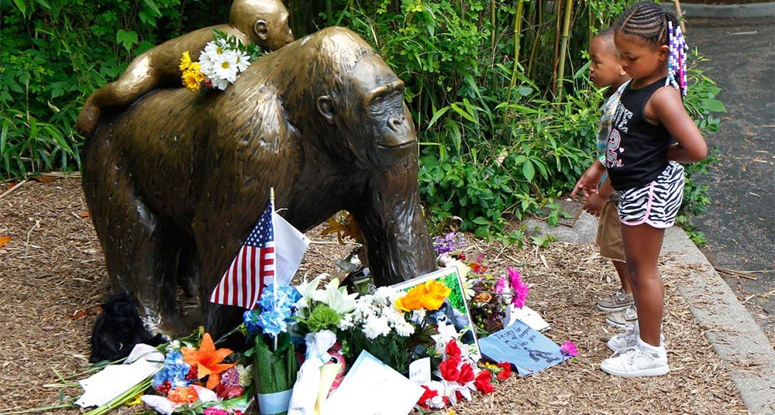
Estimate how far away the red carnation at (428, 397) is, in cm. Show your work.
Edges: (428, 387), (419, 406)
Real size ≈ 7.0 cm
Size in pixels = √((428 − 419)² + (406 − 387)²) = 21 px
Focal length ≈ 840 px
Distance from the camera = focal length × real size / size in pixels = 840 × 7.0 / 21 = 280.0 cm
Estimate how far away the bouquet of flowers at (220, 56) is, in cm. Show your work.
Edges: (192, 91), (252, 43)
Real size ≈ 23.9 cm
Size in pixels = √((252 − 192)² + (91 − 43)²) = 77 px
Distance from the camera = focal length × real size / size in pixels = 840 × 23.9 / 77 = 260.7 cm
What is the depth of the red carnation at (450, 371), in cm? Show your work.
Edges: (449, 358), (449, 381)
Real size ≈ 7.5 cm
Size in pixels = 381 − 358 = 23 px
Distance from the camera = focal length × real size / size in pixels = 840 × 7.5 / 23 = 273.9 cm
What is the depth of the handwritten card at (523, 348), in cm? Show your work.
Edges: (478, 340), (569, 358)
Real size ≈ 34.5 cm
Size in pixels = √((569 − 478)² + (358 − 340)²) = 93 px
Distance from the camera = focal length × real size / size in pixels = 840 × 34.5 / 93 = 311.6 cm
